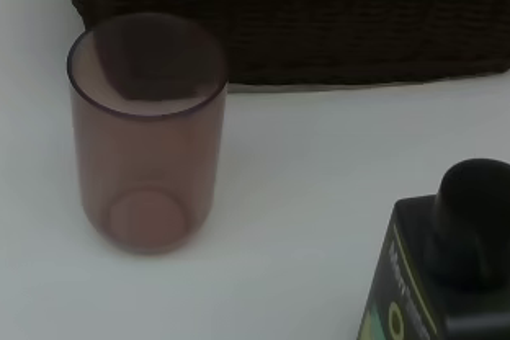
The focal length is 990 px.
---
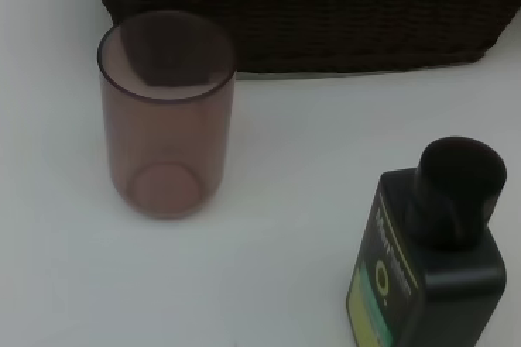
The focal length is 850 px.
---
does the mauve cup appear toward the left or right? left
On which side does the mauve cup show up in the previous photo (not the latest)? left
